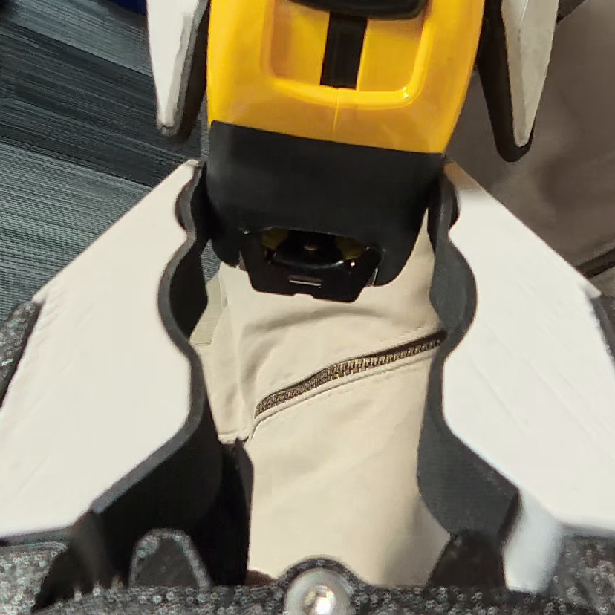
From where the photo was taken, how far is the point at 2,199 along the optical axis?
139.5 centimetres

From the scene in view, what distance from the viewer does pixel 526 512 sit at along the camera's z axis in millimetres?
68

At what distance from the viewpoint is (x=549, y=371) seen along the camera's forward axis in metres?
0.080

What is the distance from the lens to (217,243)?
128 millimetres

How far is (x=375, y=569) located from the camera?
21.5 cm

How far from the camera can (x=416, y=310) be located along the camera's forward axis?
22.8 cm

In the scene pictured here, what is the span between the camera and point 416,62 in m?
0.099

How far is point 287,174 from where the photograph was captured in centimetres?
11.0

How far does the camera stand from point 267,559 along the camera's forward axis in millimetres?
231
